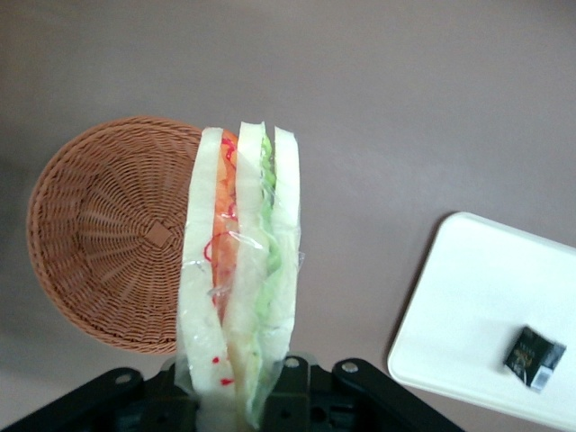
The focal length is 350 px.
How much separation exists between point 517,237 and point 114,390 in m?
0.54

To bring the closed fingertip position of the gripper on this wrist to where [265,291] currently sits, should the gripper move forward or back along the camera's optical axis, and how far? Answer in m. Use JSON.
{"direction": "back", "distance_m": 0.057}

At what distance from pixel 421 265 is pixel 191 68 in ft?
1.34

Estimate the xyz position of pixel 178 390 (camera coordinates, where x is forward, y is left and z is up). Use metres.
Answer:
(0.095, 0.031, -0.047)

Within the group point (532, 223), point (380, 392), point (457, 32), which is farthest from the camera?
point (532, 223)

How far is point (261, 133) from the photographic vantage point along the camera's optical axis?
4.98 inches

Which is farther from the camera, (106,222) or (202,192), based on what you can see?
(106,222)

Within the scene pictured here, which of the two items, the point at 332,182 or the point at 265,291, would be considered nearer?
the point at 265,291

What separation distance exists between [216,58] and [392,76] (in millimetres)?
231

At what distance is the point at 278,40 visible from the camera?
0.45 metres

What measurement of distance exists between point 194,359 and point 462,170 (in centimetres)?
47.6

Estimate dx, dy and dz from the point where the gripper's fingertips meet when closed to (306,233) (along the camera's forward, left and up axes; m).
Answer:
(0.320, -0.034, 0.035)

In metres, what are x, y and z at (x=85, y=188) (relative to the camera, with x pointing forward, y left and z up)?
(0.446, 0.265, 0.041)

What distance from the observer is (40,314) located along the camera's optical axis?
485 millimetres

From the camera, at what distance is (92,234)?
0.46 metres

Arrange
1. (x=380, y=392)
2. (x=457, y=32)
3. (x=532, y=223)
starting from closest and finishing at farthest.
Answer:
(x=380, y=392) < (x=457, y=32) < (x=532, y=223)

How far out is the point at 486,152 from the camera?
1.561ft

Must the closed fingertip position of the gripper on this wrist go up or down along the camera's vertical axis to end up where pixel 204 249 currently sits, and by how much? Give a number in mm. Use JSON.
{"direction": "up", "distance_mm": 44}

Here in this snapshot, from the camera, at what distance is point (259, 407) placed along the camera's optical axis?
0.09 metres

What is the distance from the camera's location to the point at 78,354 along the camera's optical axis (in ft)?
1.63

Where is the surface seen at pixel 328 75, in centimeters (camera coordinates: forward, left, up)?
(45.4, -4.9, 19.0)

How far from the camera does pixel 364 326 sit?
1.658 feet

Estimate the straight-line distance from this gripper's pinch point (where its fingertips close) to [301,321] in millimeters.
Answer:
351

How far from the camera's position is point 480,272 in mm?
498

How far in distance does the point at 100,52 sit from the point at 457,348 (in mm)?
638

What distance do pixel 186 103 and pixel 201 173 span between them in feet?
1.24

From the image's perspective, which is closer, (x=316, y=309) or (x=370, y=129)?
(x=370, y=129)
